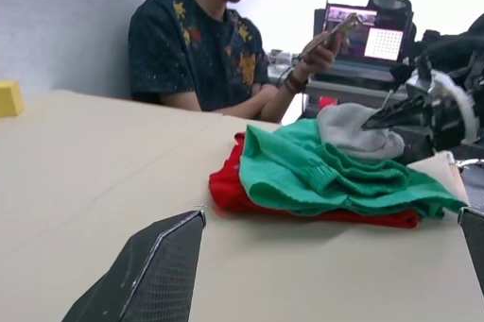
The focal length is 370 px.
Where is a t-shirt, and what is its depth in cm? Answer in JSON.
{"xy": [182, 50], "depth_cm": 89.1}
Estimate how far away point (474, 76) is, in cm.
40.1
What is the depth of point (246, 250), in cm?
32.1
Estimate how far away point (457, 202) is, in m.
0.39
